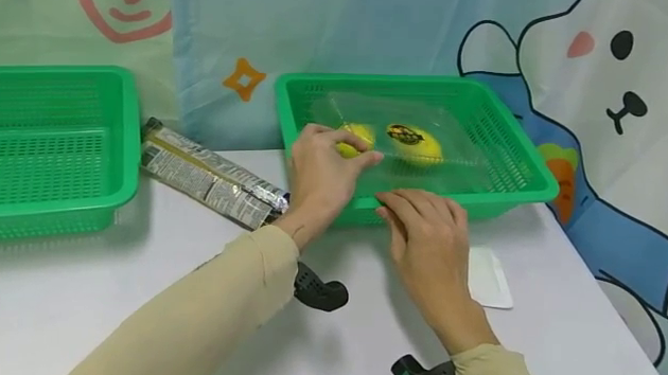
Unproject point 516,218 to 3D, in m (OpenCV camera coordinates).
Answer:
(0.258, 0.046, 0.767)

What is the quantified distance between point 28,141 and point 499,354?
0.633 metres

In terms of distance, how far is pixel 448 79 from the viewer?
804mm

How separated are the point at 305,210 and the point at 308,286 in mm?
76

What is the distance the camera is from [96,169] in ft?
2.230

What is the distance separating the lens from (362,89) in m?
0.772

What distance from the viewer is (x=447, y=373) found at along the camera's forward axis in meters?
0.519

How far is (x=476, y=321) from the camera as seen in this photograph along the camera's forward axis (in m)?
0.529

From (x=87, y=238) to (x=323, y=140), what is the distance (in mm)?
305

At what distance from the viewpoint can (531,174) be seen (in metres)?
0.722

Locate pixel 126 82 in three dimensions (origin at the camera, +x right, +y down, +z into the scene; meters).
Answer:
(-0.271, -0.152, 0.659)

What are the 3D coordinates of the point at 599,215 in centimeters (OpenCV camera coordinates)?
(35.8, 4.0, 73.9)

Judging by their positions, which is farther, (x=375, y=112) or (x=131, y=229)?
(x=375, y=112)

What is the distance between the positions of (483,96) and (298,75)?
0.960 feet

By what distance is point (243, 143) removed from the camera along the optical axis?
85.2 centimetres

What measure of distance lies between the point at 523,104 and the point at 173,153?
50.1cm

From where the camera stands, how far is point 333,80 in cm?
74.9

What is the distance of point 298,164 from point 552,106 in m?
0.400

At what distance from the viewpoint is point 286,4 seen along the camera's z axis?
63.1 cm
